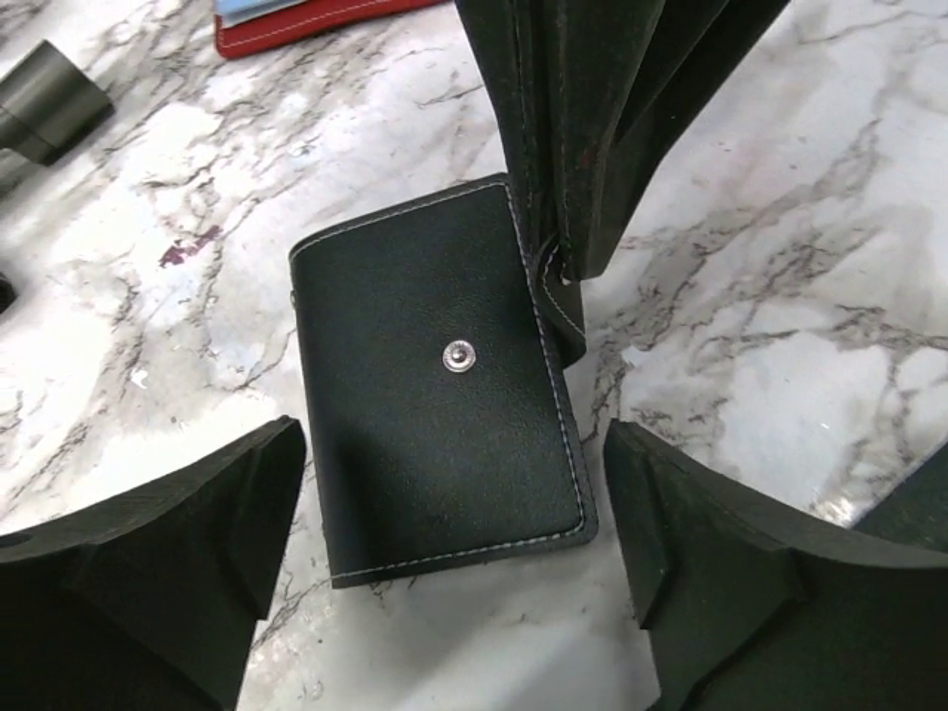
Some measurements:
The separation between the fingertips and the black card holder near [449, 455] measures 0.005 m.
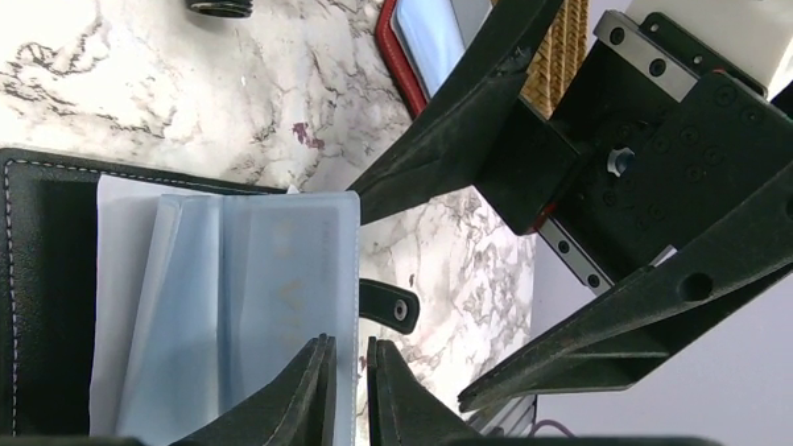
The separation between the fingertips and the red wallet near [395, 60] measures 0.207 m.
